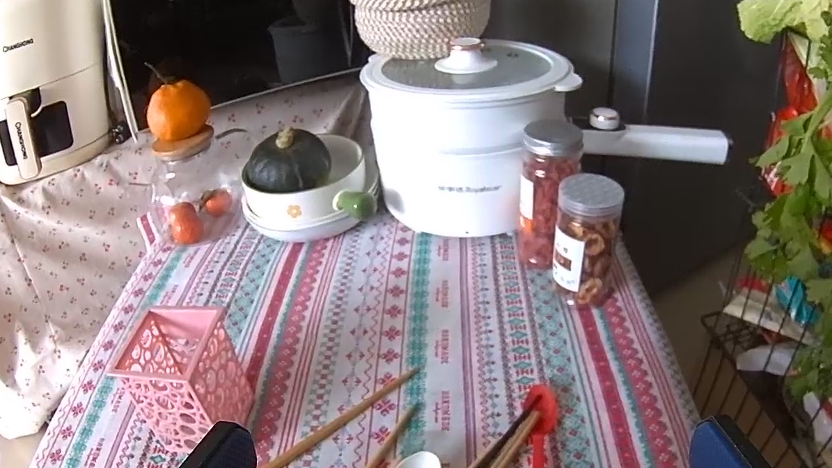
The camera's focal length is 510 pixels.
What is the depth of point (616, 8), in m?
0.637
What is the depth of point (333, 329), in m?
0.478
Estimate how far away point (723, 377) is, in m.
0.590
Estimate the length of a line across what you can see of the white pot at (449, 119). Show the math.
True size: about 22.2 cm
Opposite edges: (463, 40), (500, 233)
Size in the image = sqrt((500 - 463)^2 + (233 - 40)^2) = 197 px
